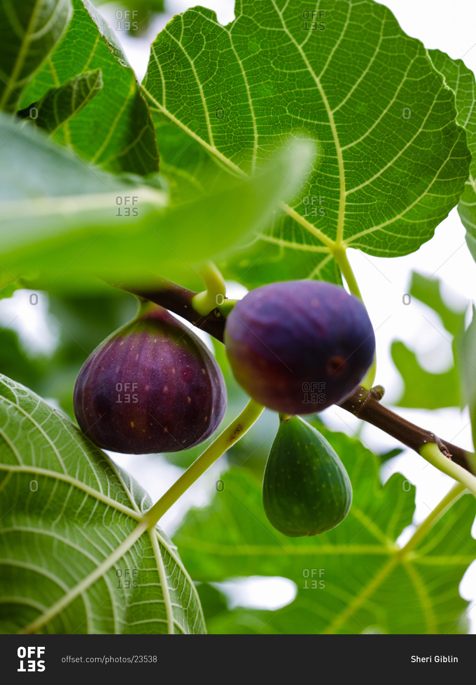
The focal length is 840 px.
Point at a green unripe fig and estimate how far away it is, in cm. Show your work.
Position in the image: (305, 482)
Edges: (294, 416), (313, 534)
Apparent span = sqrt((313 - 294)^2 + (534 - 416)^2) = 120 px
Physical span ≈ 4.3 cm
Distance from the camera = focal length * physical span / apparent span = 840 * 4.3 / 120 = 30.1 cm
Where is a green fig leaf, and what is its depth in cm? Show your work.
Position in the image: (64, 101)
Edges: (34, 122), (101, 76)
Apparent span = sqrt((101 - 34)^2 + (122 - 76)^2) = 81 px
Physical span ≈ 2.7 cm
Distance from the camera = focal length * physical span / apparent span = 840 * 2.7 / 81 = 28.0 cm
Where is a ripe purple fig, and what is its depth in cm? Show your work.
Position in the image: (150, 387)
Edges: (76, 415), (216, 363)
Apparent span = sqrt((216 - 76)^2 + (415 - 363)^2) = 149 px
Physical span ≈ 5.1 cm
Distance from the camera = focal length * physical span / apparent span = 840 * 5.1 / 149 = 28.8 cm
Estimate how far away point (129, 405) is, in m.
0.279
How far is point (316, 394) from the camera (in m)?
0.231
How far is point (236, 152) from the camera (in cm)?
32.0
